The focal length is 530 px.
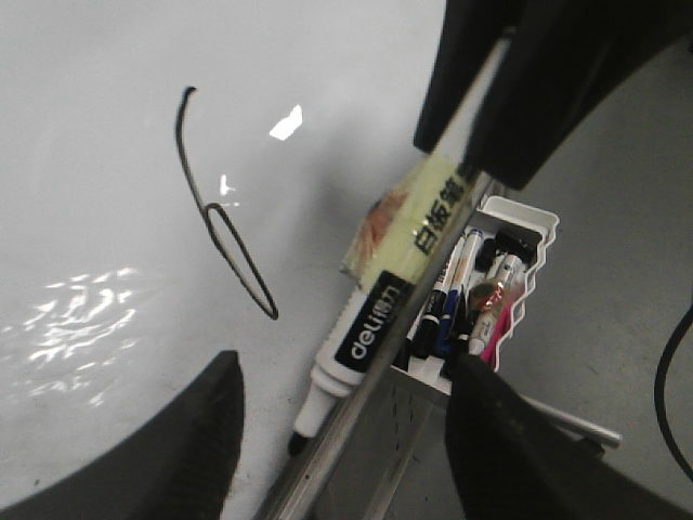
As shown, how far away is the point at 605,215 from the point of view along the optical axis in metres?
1.44

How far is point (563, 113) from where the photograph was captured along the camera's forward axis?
13.5 cm

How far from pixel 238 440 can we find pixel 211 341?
0.11 metres

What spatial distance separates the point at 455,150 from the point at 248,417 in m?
0.14

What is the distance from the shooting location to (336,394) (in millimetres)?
147

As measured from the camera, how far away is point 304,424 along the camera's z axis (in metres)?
0.15

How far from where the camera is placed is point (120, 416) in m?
0.19

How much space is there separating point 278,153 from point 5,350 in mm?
139

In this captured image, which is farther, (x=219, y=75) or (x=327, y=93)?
(x=327, y=93)

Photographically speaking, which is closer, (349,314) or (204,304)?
(349,314)

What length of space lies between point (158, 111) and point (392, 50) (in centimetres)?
16.3

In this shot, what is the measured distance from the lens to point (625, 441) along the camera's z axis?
112.8cm

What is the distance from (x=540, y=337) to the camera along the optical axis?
128.1cm

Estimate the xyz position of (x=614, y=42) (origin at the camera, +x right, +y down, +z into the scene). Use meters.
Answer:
(0.066, -0.048, 0.133)

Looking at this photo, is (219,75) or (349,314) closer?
(349,314)

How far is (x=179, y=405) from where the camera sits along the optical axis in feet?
0.28

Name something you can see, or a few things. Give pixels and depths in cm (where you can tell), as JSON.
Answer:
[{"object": "white holder", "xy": [509, 272]}, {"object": "glossy whiteboard", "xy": [99, 163], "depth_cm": 20.5}]

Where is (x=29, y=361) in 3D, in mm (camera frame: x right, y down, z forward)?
(-104, 40, 177)
